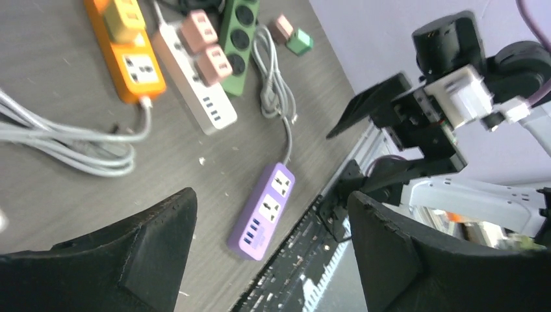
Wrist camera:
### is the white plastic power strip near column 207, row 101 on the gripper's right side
No.

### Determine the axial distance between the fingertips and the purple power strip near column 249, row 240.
About 8.5 centimeters, forward only.

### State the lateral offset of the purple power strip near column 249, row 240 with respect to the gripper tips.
Probably 3.4 centimeters left.

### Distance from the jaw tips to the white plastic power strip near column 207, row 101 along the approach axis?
23.6 centimeters ahead.

